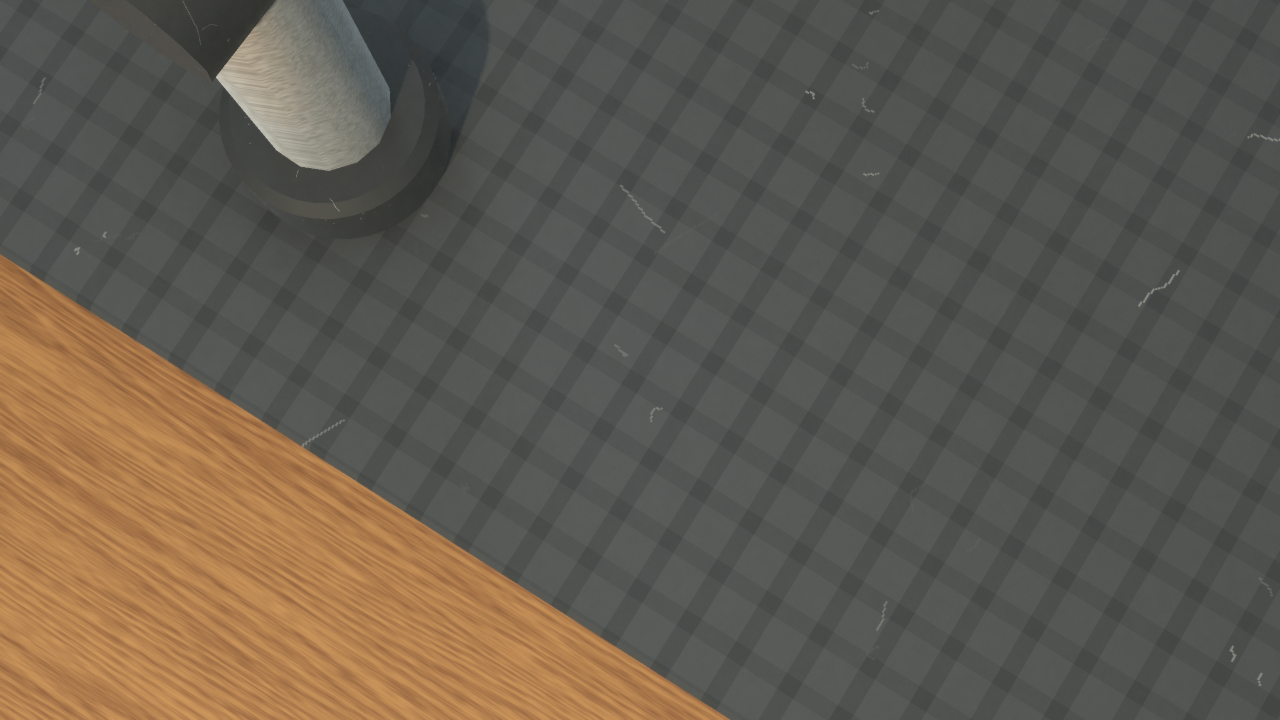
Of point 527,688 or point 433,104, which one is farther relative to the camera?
point 527,688

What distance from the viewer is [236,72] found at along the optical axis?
43.7 cm

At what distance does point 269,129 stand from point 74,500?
0.754 m

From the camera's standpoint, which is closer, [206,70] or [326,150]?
[206,70]

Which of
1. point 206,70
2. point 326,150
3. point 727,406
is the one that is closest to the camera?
point 206,70

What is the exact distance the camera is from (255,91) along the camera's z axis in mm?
452

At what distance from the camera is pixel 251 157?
1.732 feet

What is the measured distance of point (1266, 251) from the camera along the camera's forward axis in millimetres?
551

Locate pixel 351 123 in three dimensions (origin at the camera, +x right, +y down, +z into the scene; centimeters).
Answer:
(-8.5, -6.9, 49.8)

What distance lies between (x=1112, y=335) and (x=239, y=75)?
0.286 metres

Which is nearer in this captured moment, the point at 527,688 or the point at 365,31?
the point at 365,31

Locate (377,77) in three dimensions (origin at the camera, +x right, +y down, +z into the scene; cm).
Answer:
(-7.8, -8.4, 50.8)

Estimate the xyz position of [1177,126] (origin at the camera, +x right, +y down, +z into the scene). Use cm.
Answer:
(17.7, -7.7, 55.9)

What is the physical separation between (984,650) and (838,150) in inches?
6.61

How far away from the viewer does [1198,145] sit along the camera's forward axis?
55.7 cm

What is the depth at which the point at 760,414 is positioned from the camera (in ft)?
1.793

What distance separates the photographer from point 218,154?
22.24 inches

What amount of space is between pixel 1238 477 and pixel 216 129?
351 millimetres

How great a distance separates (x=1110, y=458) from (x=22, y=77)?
0.380 meters

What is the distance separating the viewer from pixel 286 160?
1.731ft

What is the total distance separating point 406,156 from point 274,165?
4.1cm

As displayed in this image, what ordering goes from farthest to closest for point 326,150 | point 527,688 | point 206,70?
point 527,688
point 326,150
point 206,70

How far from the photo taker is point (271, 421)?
550mm
